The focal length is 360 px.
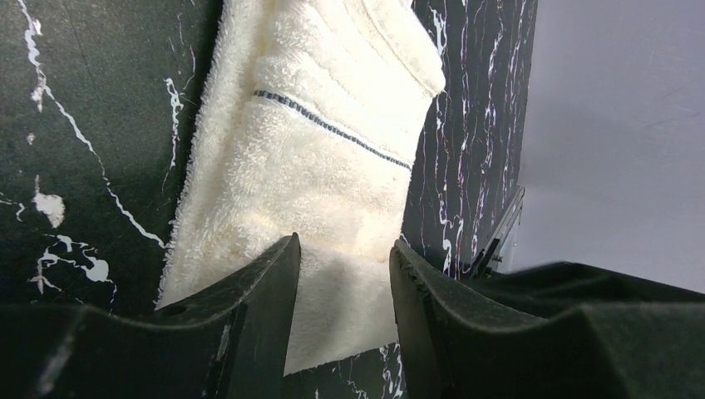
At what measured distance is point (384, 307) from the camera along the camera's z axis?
199 millimetres

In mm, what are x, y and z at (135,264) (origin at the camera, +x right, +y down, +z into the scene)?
(-66, 19, 112)

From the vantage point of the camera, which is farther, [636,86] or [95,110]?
[636,86]

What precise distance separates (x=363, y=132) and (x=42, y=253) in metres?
0.130

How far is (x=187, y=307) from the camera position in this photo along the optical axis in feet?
0.263

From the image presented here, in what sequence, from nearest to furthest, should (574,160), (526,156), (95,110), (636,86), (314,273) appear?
1. (95,110)
2. (314,273)
3. (636,86)
4. (574,160)
5. (526,156)

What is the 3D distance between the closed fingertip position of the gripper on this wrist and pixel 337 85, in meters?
0.070

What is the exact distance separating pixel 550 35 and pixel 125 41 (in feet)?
2.214

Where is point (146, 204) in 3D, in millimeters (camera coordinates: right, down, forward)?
(-62, 0, 111)

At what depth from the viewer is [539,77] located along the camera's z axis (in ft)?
2.044

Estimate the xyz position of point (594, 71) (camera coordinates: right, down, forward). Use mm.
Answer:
(406, -214, 578)

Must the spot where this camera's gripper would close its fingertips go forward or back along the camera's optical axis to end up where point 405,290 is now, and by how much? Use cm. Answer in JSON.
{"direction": "back", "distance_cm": 3.9}

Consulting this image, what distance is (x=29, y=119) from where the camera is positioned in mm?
84

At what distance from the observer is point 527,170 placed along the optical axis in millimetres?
715

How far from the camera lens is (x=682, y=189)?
589mm

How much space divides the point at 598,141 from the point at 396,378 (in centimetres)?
56.2

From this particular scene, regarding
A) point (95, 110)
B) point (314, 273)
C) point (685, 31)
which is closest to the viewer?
point (95, 110)

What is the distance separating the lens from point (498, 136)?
1.621 ft

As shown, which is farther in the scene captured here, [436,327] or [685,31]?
[685,31]

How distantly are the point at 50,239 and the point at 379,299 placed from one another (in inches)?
5.78

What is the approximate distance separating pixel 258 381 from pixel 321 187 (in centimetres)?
9.1

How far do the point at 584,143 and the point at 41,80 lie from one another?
0.746 meters

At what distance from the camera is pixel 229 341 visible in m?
0.069

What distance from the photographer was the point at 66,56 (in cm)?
8.8

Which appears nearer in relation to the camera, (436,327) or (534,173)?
(436,327)

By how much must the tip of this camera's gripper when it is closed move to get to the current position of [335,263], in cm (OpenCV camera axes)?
(-0.3, 1.0, 2.2)

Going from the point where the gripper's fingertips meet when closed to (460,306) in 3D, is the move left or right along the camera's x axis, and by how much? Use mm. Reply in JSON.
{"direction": "right", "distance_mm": 28}
